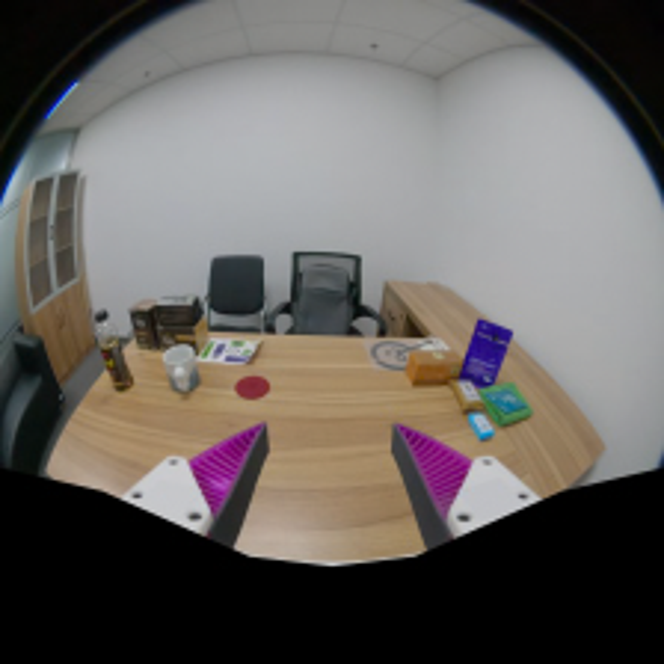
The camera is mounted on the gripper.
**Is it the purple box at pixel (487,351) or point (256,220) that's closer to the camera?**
In the comparison between the purple box at pixel (487,351) and point (256,220), the closer to the camera is the purple box at pixel (487,351).

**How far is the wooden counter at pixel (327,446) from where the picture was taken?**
The camera is separated from the wooden counter at pixel (327,446) by 49.2 cm.

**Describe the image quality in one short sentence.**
The room is evenly lit, but the fisheye image is low in resolution and a little soft.

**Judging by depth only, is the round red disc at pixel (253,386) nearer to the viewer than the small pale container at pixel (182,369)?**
no

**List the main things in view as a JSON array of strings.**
["wooden desk", "two chairs", "bottle", "white mug", "dark boxes", "round red disc", "orange-brown box", "purple package", "green package", "small blue item", "cabinet with glass doors", "gripper jaws"]

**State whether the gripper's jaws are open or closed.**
open

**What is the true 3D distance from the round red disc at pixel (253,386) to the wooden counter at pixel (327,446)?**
The wooden counter at pixel (327,446) lies at a distance from the round red disc at pixel (253,386) of about 25.6 cm.

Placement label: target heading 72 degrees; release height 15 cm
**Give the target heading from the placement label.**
72 degrees

